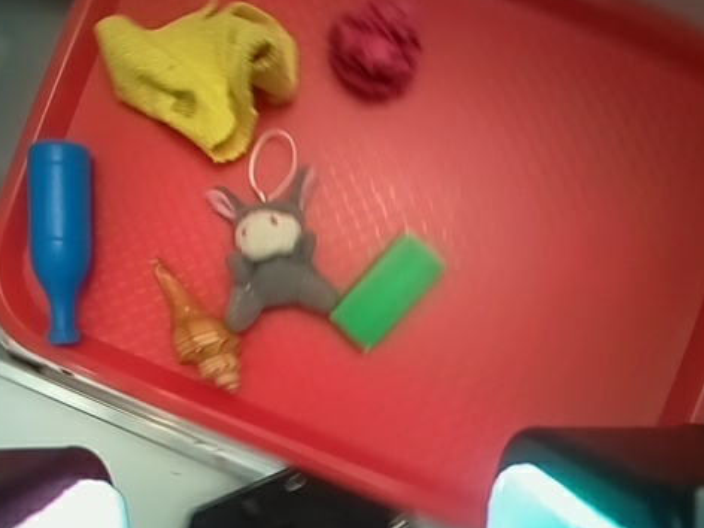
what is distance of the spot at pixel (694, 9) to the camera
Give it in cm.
29.6 centimeters
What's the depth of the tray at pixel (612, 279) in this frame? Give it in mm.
285 millimeters
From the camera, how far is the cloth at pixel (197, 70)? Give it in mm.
261 millimeters
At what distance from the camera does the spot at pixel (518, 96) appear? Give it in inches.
11.4 inches
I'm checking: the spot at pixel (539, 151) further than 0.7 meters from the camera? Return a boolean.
False
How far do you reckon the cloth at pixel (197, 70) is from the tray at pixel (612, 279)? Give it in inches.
10.0 inches
